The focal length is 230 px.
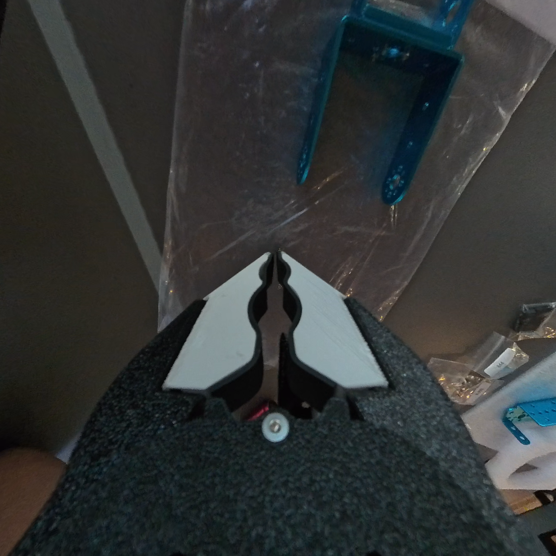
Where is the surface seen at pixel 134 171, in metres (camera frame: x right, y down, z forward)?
(-0.082, -0.060, 0.132)

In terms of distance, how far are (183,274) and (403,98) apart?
0.167 meters

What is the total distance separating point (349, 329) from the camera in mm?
81

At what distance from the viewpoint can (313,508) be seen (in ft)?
0.133

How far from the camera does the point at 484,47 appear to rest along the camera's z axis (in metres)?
0.116

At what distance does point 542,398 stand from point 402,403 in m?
0.332

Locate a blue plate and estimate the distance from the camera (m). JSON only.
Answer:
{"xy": [529, 415], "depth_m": 0.238}

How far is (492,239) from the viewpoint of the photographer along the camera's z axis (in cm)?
16.6

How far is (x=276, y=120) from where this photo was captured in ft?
0.411

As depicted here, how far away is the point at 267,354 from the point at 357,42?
0.203 m

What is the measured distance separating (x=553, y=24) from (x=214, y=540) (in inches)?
9.16

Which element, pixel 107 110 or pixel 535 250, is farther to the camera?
pixel 535 250

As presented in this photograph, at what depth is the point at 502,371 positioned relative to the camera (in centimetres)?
22.7

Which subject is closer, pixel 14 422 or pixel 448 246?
pixel 448 246

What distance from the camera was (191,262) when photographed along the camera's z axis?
16.0 cm

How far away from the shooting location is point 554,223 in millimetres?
163

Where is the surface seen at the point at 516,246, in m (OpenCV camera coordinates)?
(0.173, -0.023, 0.169)

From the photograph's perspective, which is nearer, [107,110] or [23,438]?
[107,110]
